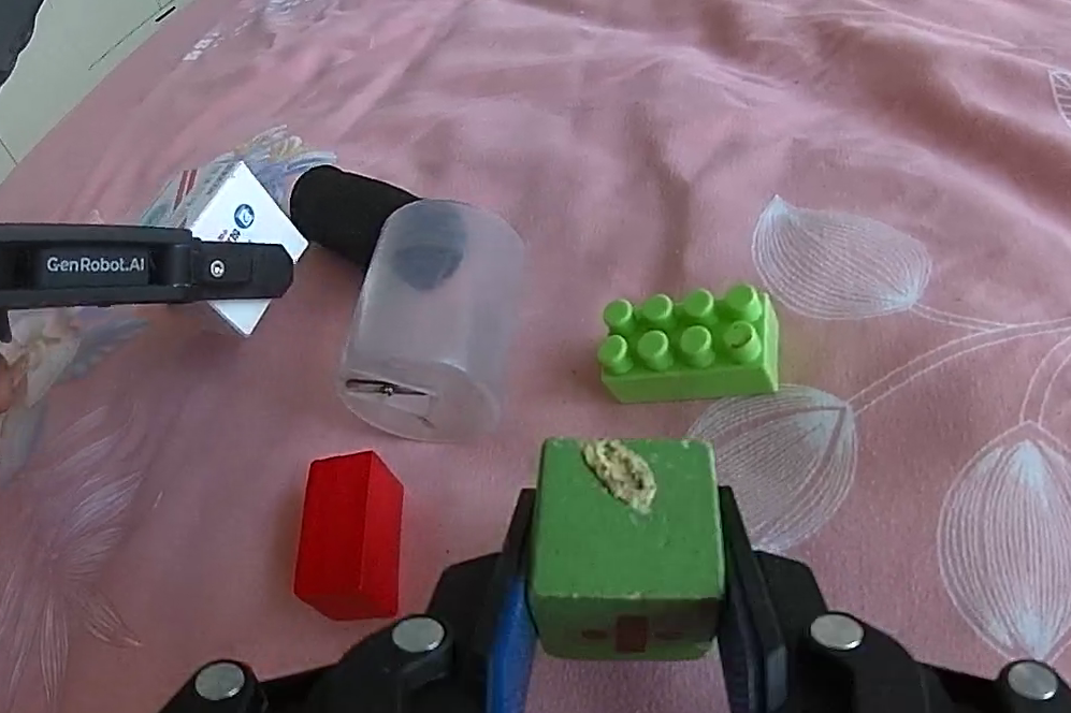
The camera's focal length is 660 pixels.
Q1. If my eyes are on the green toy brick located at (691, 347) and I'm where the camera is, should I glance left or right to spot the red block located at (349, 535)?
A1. left

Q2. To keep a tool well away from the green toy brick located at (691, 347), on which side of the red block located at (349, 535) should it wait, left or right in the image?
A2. left

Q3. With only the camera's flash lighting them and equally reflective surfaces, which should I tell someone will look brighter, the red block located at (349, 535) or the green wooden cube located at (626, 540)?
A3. the green wooden cube

